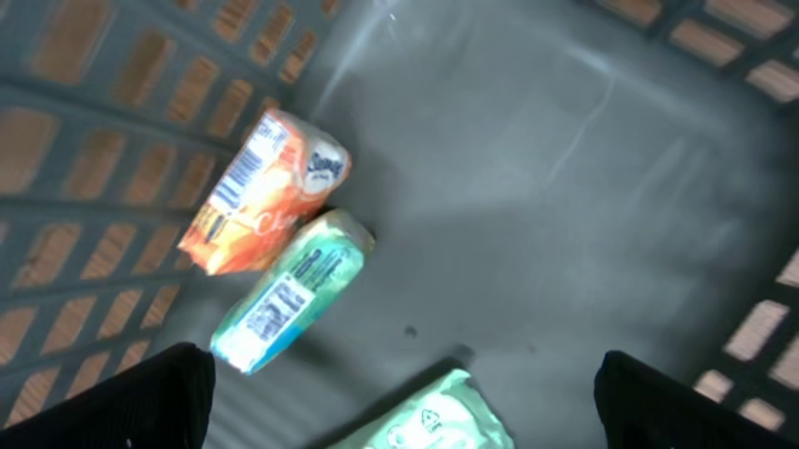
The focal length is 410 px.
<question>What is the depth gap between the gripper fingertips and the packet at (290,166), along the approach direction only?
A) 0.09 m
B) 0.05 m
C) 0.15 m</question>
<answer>A</answer>
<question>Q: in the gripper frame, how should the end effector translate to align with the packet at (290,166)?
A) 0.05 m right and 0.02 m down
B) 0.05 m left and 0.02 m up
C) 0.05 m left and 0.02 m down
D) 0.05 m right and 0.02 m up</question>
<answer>B</answer>
